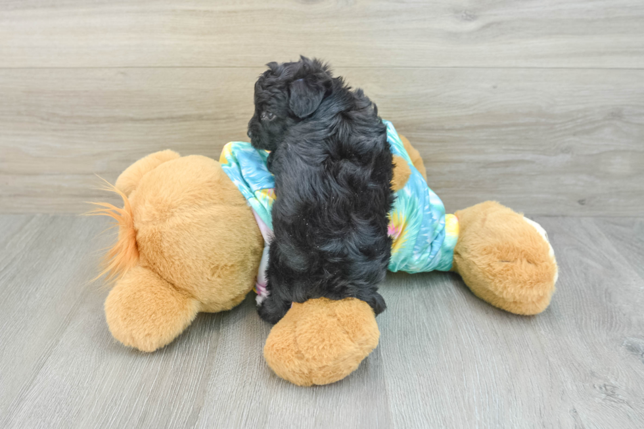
The black puppy and the tie dye shirt: which is further from the camera?
Options: the black puppy | the tie dye shirt
the tie dye shirt
what is distance between the black puppy at pixel (x=323, y=186) and the stuffed teddy bear at pixel (x=229, y=236)
Options: 109 millimeters | 28 millimeters | 14 millimeters | 55 millimeters
109 millimeters
Which has the lower depth value, the spot at pixel (x=520, y=115) or the stuffed teddy bear?
Options: the spot at pixel (x=520, y=115) | the stuffed teddy bear
the stuffed teddy bear
